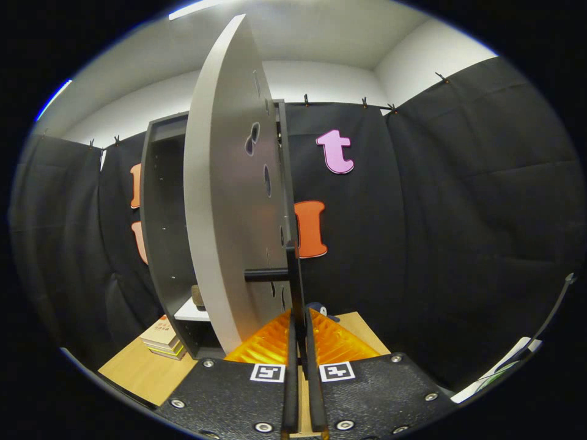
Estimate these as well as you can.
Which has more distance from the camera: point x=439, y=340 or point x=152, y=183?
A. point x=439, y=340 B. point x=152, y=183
A
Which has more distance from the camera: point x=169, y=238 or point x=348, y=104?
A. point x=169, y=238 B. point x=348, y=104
B
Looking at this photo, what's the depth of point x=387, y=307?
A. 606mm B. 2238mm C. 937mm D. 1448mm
C
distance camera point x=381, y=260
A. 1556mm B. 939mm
B
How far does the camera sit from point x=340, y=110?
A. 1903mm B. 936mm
B
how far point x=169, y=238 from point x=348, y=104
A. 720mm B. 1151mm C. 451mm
B
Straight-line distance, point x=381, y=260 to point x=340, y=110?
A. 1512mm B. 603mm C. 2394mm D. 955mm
D
